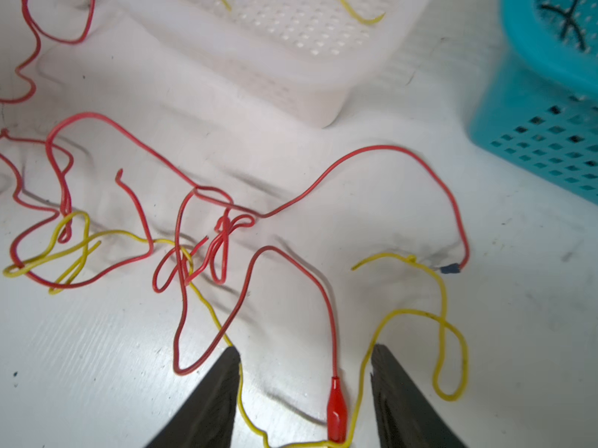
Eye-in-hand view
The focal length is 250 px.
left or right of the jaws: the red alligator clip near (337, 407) Hmm, right.
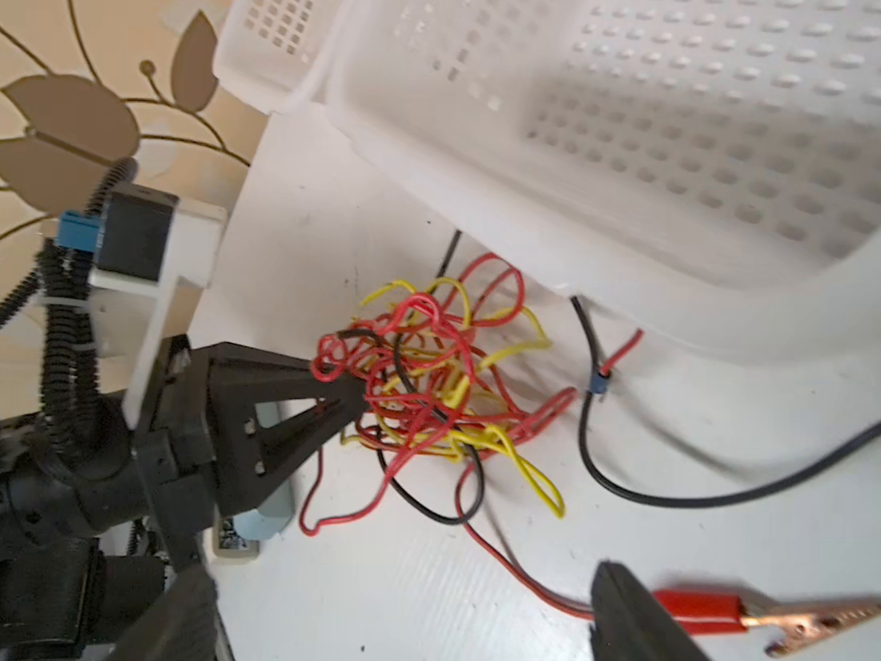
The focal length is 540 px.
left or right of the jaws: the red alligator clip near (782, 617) Hmm, right.
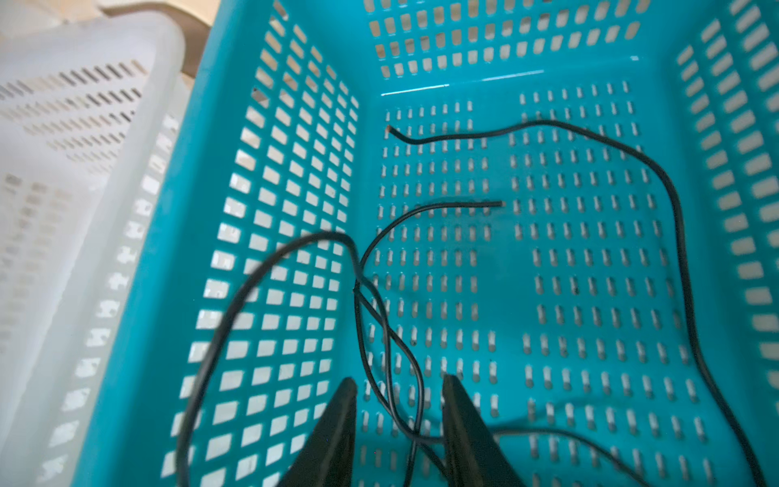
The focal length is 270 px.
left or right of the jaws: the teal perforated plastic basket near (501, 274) Hmm, right.
